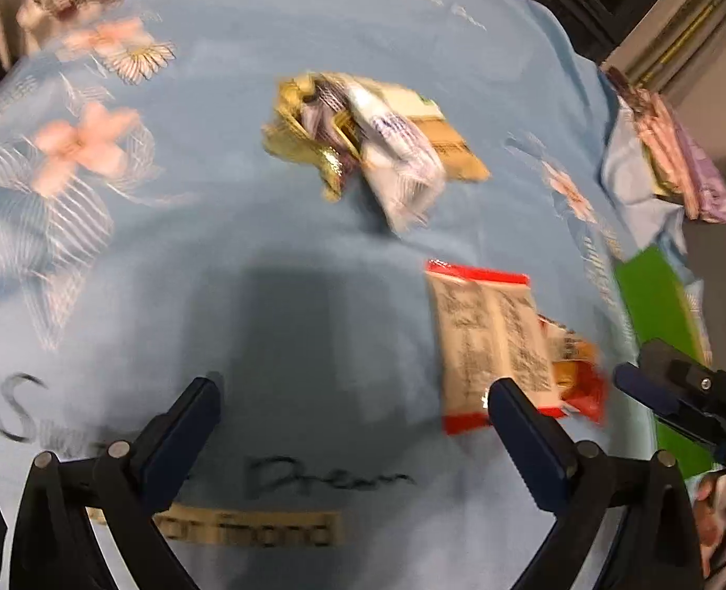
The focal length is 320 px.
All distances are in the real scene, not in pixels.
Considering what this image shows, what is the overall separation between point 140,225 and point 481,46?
1.744ft

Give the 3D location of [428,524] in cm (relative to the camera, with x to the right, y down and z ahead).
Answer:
(2.8, 9.7, 10.8)

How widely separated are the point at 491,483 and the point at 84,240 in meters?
0.220

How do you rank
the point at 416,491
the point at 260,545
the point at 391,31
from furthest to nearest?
the point at 391,31 > the point at 416,491 > the point at 260,545

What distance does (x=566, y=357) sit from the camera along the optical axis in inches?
6.34

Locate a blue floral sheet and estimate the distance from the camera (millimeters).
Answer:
[304,260], 147 millimeters

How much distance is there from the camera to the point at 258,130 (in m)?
0.177

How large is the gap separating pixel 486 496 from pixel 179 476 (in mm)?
131

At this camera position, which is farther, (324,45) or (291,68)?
(324,45)

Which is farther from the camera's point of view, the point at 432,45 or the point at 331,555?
the point at 432,45

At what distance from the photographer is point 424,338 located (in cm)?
15.4

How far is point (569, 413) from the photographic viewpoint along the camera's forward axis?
0.167 metres

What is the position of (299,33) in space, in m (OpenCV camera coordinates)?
(-0.072, -0.300, 0.273)

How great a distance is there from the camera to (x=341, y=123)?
14.4 centimetres

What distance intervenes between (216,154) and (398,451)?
0.176m

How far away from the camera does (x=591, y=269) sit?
280 millimetres

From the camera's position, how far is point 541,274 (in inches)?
8.99

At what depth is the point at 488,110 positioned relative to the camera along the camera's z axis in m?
0.374
